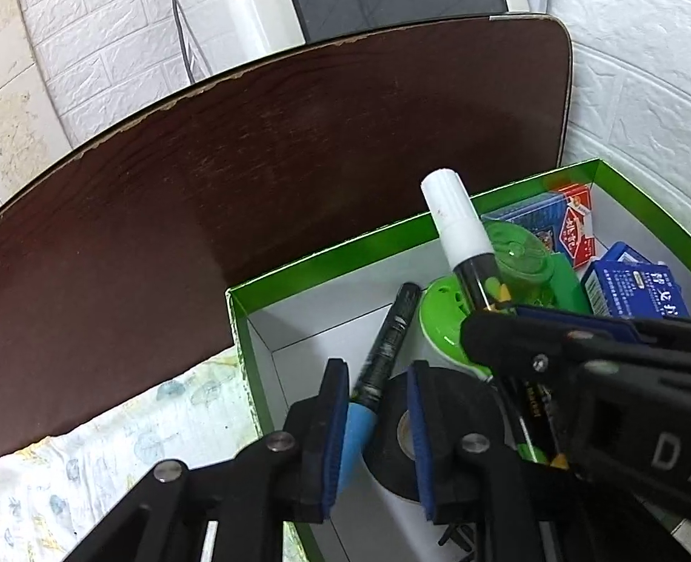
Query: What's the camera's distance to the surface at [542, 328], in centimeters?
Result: The depth is 9.3cm.
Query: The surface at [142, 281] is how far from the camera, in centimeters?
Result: Depth: 17.2cm.
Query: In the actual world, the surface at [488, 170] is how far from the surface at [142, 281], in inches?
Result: Close to 9.0in.
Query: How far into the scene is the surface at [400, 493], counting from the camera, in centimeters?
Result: It's about 16.1cm away.
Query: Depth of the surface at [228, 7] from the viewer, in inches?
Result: It's roughly 6.1in from the lens.
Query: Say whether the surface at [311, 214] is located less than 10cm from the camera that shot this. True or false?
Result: false
